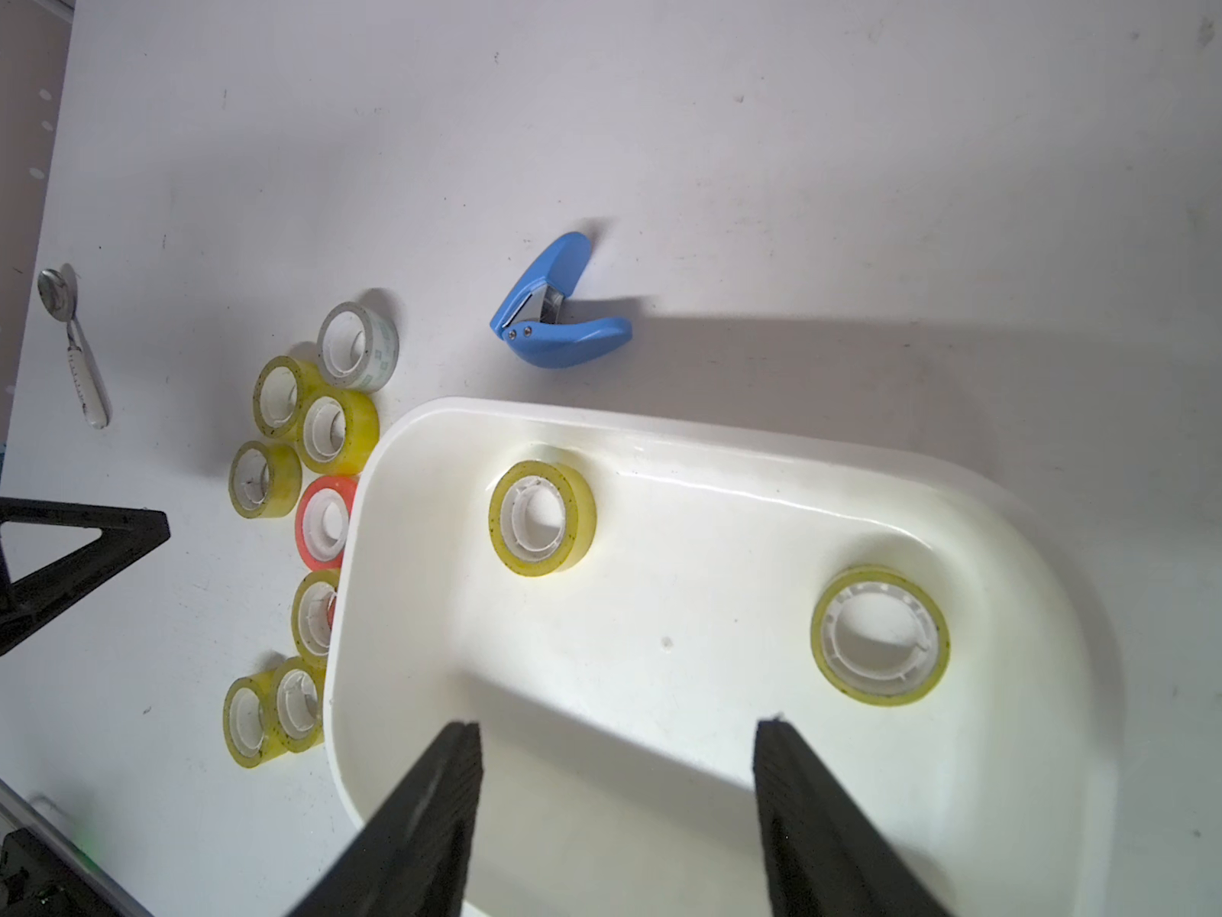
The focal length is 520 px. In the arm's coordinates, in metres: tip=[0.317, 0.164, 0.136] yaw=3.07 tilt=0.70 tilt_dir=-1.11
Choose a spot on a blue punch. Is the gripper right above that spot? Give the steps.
Blue punch: at (551, 345)
Spot straight below the gripper: (735, 627)
Error right in the picture ≈ -0.076 m
Error up in the picture ≈ 0.113 m
Picture right, in the arm's axes = (cos(yaw), sin(yaw)) = (cos(3.07), sin(3.07)) = (-0.997, 0.072)
Picture up, in the arm's axes = (-sin(yaw), cos(yaw)) = (-0.072, -0.997)
Move = error right · picture right + error up · picture up = -0.076 · (-0.997, 0.072) + 0.113 · (-0.072, -0.997) = (0.068, -0.118) m
Target = tip + move = (0.317, 0.164) + (0.068, -0.118) = (0.385, 0.046) m
Distance to move = √(0.068² + (-0.118)²) = 0.136 m
Lined up (within 0.02 m)? 0.136 ≥ 0.02, so no
